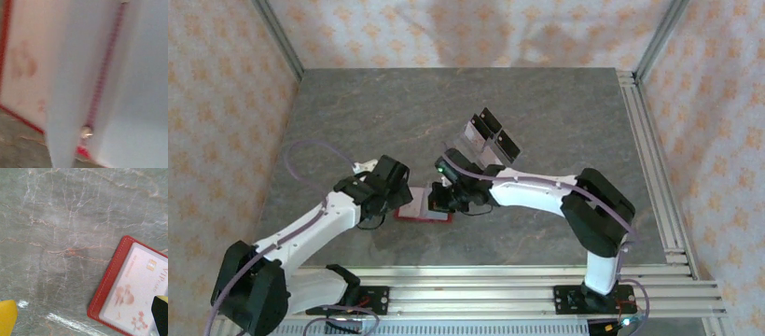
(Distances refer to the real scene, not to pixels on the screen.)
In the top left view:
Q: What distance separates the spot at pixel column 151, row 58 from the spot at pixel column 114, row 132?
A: The Euclidean distance from the spot at pixel column 151, row 58 to the spot at pixel column 114, row 132 measures 40 millimetres.
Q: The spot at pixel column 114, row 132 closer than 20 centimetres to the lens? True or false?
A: true
